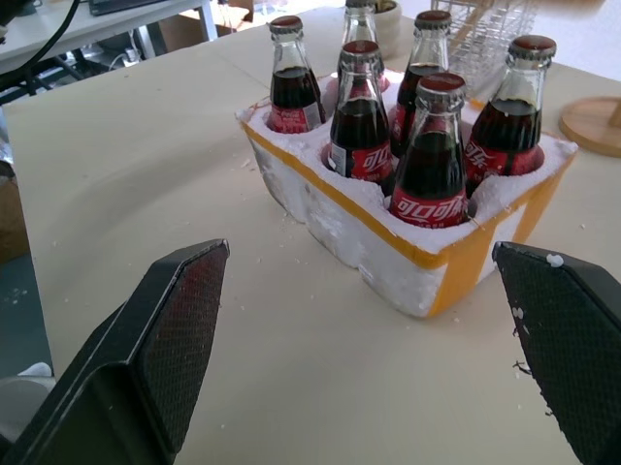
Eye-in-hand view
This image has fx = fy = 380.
What's the distance to the cola bottles at (384,146) from the camera position?
Approximately 29.6 cm
